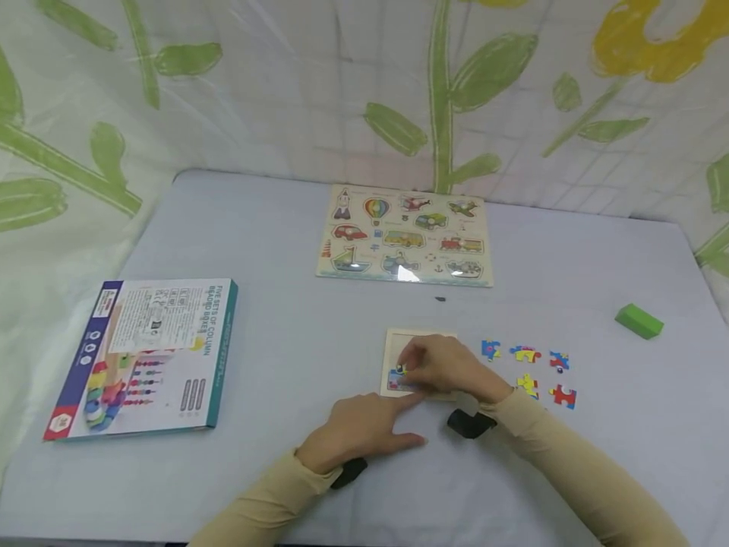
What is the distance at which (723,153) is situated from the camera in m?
0.51

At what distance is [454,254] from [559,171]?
0.804 ft

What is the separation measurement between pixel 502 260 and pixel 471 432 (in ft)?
1.08

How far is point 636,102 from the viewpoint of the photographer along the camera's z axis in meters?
0.46

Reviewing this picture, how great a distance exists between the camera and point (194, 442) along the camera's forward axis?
447mm

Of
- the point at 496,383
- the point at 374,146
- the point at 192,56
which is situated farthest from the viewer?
the point at 374,146

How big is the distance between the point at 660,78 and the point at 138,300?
0.77 meters

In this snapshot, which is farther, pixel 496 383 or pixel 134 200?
pixel 134 200

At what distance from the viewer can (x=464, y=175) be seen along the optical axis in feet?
2.06

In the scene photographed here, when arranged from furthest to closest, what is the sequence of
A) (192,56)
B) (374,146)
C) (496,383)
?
(374,146)
(192,56)
(496,383)

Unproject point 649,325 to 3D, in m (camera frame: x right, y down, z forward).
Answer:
(0.457, 0.092, 0.522)

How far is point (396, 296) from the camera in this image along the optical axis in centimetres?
57.4

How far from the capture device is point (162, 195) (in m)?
0.67

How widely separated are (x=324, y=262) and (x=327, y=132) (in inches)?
9.02

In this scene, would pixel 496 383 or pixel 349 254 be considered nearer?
pixel 496 383

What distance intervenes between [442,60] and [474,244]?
0.32m

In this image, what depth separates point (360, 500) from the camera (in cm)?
43.5

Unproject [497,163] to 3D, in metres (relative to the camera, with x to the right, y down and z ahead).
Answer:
(0.227, -0.210, 0.588)

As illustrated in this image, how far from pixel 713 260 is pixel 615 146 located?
1.048 ft

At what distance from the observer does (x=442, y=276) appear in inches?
23.38

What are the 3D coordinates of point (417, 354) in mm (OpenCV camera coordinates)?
(75, 127, 503)

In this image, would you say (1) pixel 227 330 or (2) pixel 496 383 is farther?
(1) pixel 227 330

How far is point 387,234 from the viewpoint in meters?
0.64
